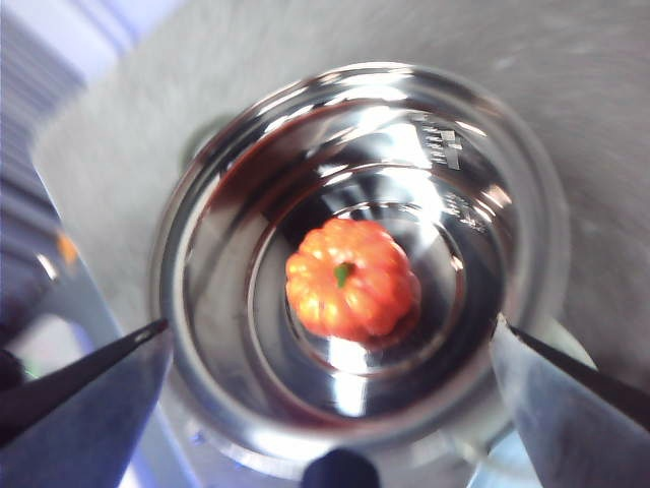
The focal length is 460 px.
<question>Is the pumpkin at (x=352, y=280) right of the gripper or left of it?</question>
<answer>My answer: right.</answer>
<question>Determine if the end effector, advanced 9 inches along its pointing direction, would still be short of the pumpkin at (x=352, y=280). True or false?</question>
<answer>False.</answer>
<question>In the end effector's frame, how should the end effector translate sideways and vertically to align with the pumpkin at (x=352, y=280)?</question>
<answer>Move the gripper 0.5 inches right and 1.8 inches down.</answer>
